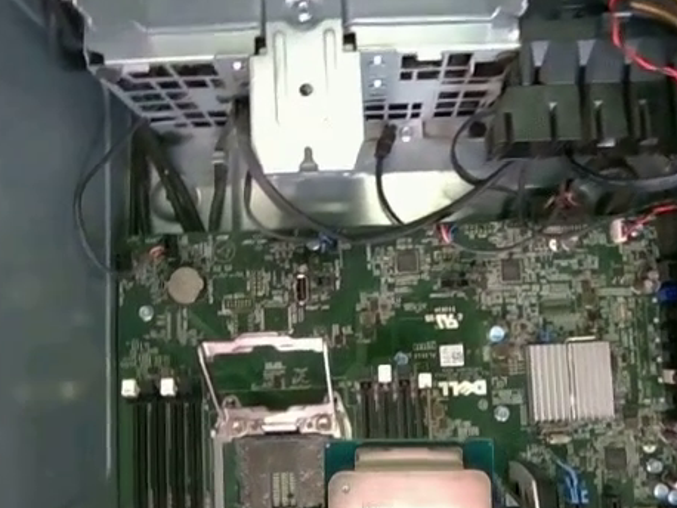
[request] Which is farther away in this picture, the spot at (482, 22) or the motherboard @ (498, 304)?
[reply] The motherboard @ (498, 304)
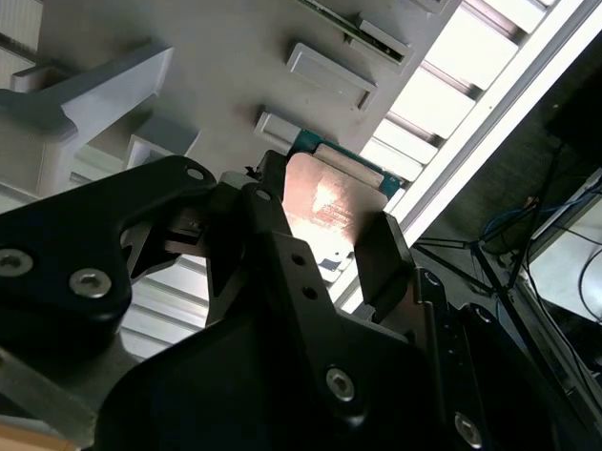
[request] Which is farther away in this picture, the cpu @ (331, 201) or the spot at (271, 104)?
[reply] The spot at (271, 104)
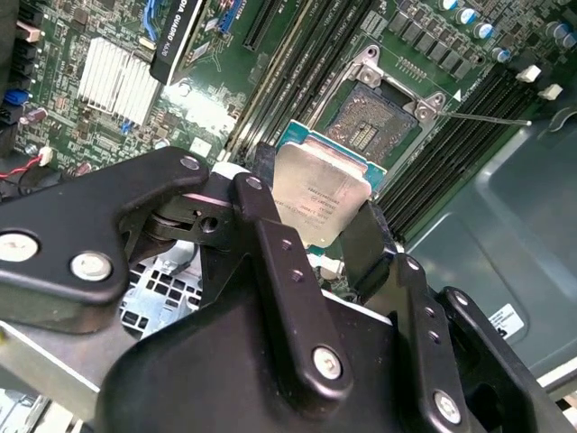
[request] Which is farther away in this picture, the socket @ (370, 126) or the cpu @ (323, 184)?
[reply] The socket
